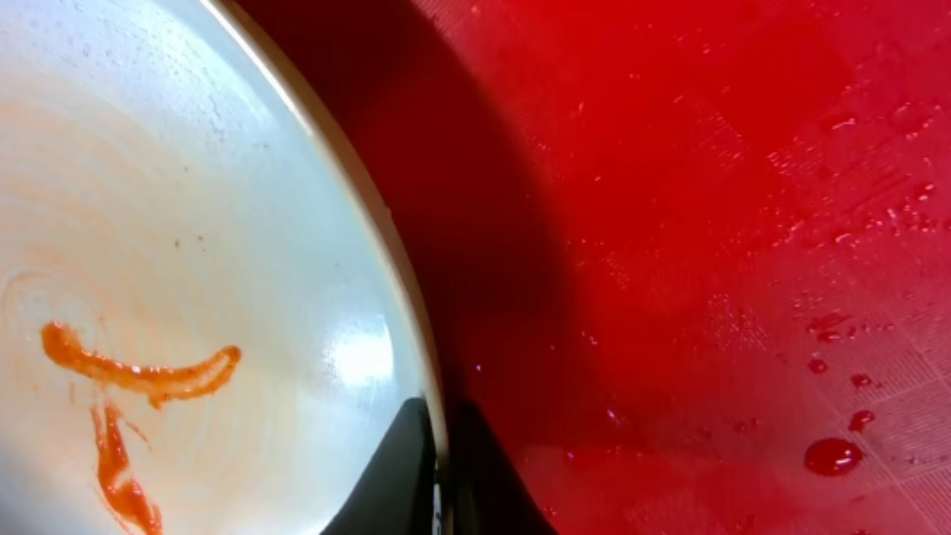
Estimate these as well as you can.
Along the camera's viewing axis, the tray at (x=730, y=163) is 7.2 cm out.
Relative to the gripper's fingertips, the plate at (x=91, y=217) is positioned 6.4 cm to the left, 2.7 cm up and 2.2 cm forward.
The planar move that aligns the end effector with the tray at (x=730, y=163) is 3.6 cm to the right and 4.7 cm up.
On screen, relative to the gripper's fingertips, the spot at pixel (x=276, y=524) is lower.
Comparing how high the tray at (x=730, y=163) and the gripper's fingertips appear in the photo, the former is higher.
